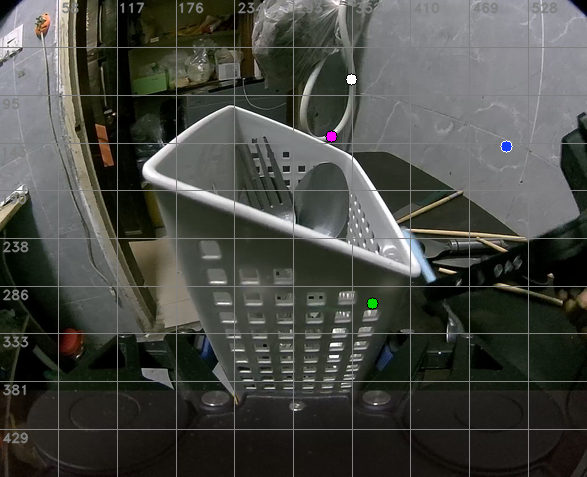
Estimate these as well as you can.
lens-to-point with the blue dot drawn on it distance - 34.4cm
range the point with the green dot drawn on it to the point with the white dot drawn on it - 75.5cm
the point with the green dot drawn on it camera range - 8.5cm
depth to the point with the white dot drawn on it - 64.2cm
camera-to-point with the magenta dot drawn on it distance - 76.6cm
